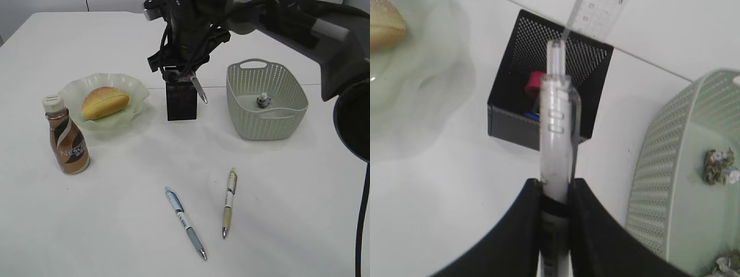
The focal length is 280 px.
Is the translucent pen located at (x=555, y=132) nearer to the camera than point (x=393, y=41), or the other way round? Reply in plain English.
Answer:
It's the translucent pen located at (x=555, y=132).
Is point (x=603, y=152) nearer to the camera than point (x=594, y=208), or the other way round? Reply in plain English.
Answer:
It's point (x=594, y=208).
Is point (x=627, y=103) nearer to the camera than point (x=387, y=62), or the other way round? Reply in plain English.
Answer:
It's point (x=387, y=62).
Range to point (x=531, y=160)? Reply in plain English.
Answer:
Somewhere near 28.3 cm.
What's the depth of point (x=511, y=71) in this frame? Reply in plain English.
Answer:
Roughly 28.2 cm from the viewpoint.
